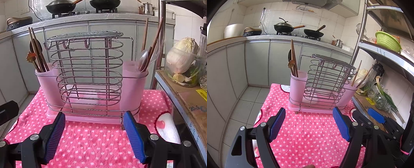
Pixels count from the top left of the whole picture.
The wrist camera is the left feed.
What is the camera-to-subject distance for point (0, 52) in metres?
0.730

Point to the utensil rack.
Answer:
[90,78]

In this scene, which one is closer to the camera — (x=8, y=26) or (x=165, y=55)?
(x=165, y=55)

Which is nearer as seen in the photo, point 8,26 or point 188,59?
point 188,59

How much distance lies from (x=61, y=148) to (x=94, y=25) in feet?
2.922

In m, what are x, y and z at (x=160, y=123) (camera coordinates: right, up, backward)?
(0.170, -0.116, -0.314)

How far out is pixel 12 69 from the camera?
92.2cm

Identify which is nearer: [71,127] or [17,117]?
[71,127]

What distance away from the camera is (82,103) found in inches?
13.96

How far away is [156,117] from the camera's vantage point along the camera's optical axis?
0.338 metres

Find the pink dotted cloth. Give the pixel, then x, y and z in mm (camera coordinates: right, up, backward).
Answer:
(94, 158), at (-19, -174, -240)

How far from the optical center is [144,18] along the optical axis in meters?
0.846

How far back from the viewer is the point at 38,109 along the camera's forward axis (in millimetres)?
374

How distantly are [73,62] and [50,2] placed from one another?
95.0cm

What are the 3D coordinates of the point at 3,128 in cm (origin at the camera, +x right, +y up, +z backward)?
(-88.4, -40.8, -74.4)

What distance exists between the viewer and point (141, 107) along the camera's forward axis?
38.0 centimetres

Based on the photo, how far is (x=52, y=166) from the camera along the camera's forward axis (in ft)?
0.699

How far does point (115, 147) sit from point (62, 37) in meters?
0.275

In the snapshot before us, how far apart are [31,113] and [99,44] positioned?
0.784 meters
